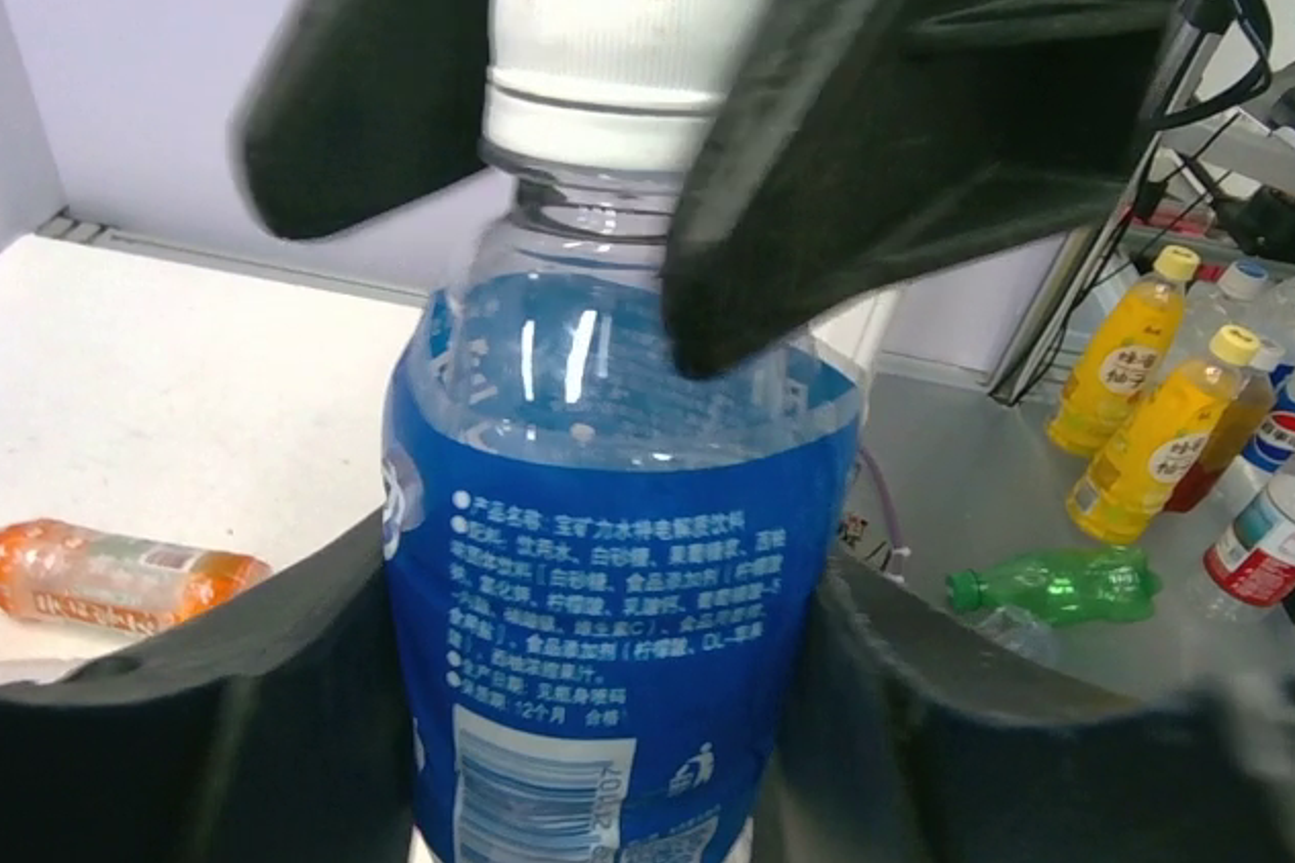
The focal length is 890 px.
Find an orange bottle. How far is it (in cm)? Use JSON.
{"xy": [78, 575], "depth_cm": 56.2}
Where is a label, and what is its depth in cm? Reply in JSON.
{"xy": [1265, 551], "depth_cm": 68.9}
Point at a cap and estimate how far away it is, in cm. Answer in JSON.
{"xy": [627, 13], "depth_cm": 7.7}
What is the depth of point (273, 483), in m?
0.710
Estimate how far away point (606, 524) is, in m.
0.087
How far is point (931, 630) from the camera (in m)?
0.087
